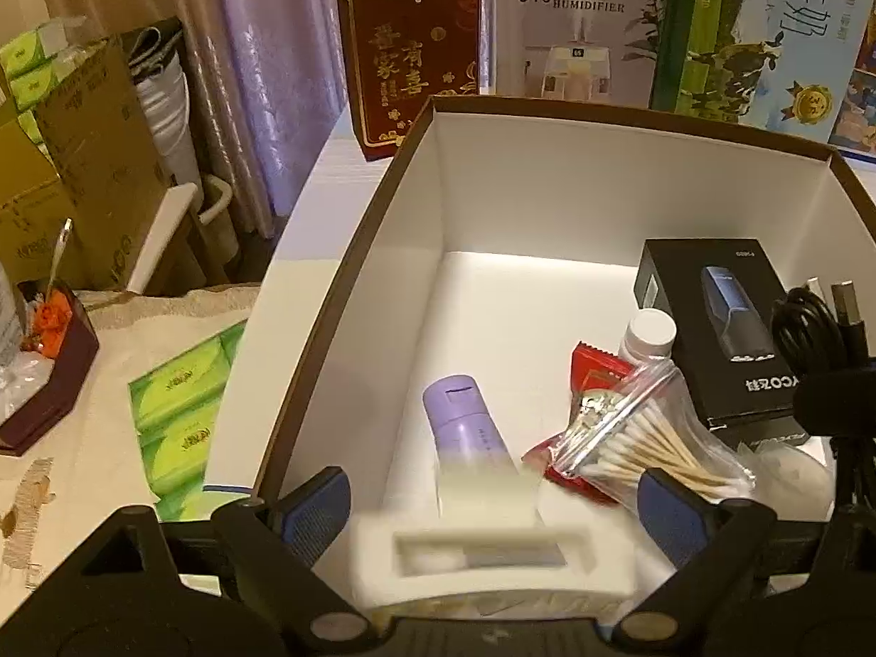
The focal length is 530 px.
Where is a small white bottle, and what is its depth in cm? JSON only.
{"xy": [648, 333], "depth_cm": 25.1}
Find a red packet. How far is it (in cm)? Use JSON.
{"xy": [598, 372], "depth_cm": 25.3}
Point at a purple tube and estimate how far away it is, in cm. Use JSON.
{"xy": [470, 439], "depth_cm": 23.9}
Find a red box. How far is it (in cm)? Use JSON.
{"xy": [417, 52], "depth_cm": 36.9}
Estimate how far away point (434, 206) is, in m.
0.31
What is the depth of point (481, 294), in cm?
33.0
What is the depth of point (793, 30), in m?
0.34
